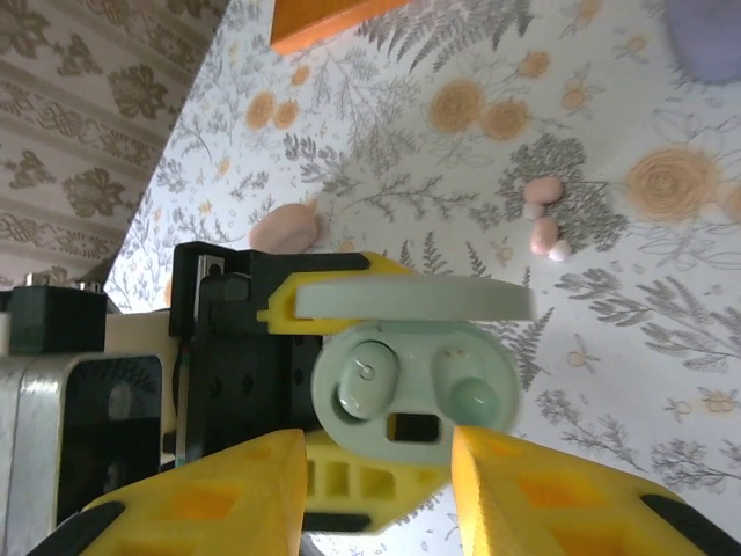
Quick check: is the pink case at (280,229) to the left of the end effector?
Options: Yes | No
Yes
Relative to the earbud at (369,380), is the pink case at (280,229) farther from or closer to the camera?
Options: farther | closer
farther
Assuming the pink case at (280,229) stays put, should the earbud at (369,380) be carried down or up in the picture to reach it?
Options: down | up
up
